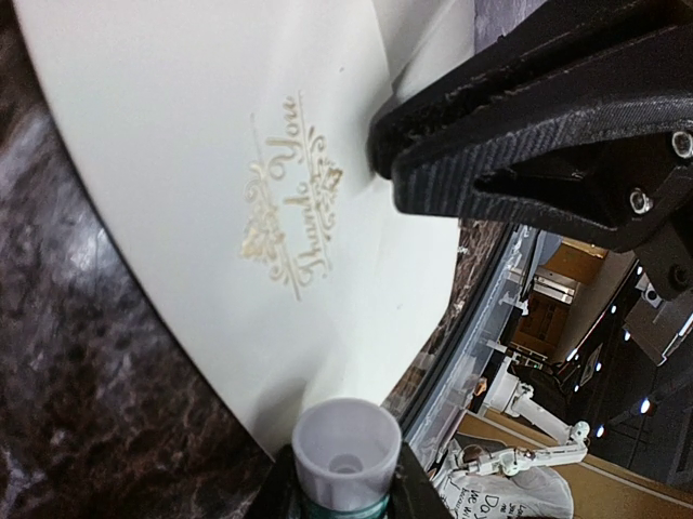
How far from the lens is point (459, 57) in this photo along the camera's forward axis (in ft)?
0.300

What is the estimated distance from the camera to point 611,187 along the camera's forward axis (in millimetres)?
76

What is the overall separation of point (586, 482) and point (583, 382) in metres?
3.304

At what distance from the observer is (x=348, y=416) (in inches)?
3.12

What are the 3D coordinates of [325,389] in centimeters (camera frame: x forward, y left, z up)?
(9.5, 0.3, -3.4)

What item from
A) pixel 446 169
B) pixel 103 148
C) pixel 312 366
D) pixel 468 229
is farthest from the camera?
pixel 468 229

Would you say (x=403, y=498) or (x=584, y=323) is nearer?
(x=403, y=498)

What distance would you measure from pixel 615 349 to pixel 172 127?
5.737 metres

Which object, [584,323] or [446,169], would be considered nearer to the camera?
[446,169]

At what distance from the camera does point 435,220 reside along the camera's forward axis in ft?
0.378

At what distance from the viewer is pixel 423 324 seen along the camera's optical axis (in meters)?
0.150

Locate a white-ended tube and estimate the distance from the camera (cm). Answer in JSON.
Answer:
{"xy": [347, 448], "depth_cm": 7.4}

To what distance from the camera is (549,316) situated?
485.6cm

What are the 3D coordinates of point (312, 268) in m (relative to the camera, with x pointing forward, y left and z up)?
(0.070, 0.005, -0.001)

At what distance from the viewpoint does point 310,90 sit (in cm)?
5.2

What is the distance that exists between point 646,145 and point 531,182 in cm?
3.1

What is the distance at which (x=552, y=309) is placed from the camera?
4.842 metres

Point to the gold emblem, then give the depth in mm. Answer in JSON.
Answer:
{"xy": [290, 195], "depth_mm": 58}

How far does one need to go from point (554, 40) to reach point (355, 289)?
0.227ft
